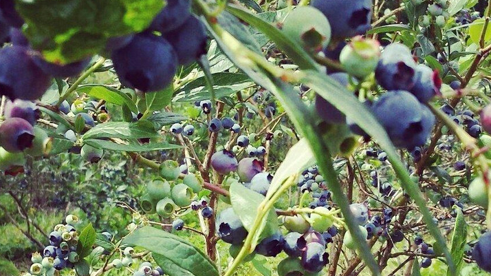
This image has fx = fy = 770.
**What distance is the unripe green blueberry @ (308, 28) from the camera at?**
It's roughly 6.9 inches from the lens.

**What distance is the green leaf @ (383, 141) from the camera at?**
It's roughly 5.7 inches from the lens.

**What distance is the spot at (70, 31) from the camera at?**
It's roughly 5.6 inches from the lens.

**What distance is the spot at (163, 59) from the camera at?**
It's roughly 6.5 inches from the lens.

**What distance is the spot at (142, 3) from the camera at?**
It's roughly 5.6 inches from the lens.

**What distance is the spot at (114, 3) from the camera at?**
It's roughly 5.6 inches from the lens.

